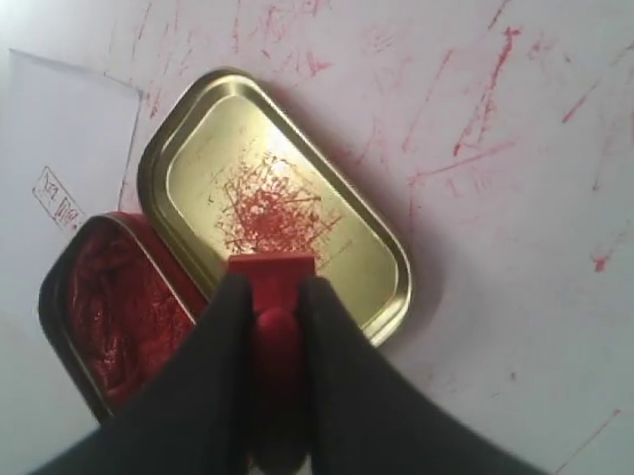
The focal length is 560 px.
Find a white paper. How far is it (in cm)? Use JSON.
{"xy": [57, 172], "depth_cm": 30.2}
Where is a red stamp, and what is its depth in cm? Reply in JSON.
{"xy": [271, 278], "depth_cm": 11.6}
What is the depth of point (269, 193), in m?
0.237
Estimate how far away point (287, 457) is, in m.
0.102
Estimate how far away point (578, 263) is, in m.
0.185
